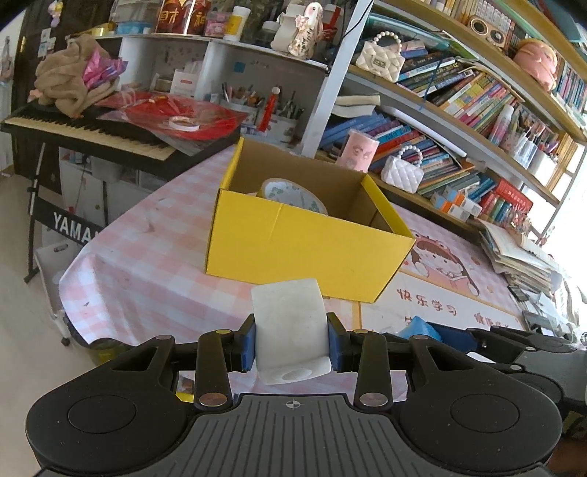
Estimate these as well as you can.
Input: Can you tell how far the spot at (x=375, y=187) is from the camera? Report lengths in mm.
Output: 435
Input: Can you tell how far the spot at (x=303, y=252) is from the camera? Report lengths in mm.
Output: 310
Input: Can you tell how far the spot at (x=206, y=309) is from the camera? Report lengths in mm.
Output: 288
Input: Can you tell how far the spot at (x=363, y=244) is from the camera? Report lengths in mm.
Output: 309
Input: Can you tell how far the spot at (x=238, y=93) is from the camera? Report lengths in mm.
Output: 860
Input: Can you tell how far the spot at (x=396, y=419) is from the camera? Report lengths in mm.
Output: 52
